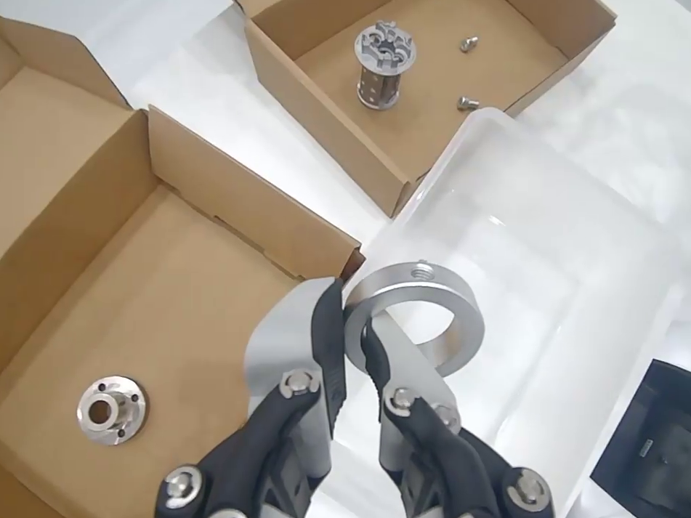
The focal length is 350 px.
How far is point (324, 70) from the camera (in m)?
0.364
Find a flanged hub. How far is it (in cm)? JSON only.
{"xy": [108, 409], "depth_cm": 29.4}
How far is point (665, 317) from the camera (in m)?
0.245
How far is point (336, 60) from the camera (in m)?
0.367
